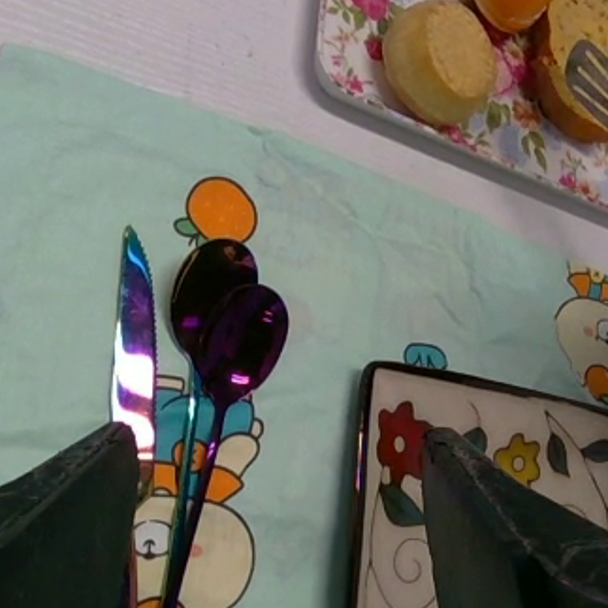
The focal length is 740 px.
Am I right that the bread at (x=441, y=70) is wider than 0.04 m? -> Yep.
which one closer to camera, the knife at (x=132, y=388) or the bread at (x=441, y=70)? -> The knife.
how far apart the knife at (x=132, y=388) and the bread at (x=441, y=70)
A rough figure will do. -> Roughly 23 cm.
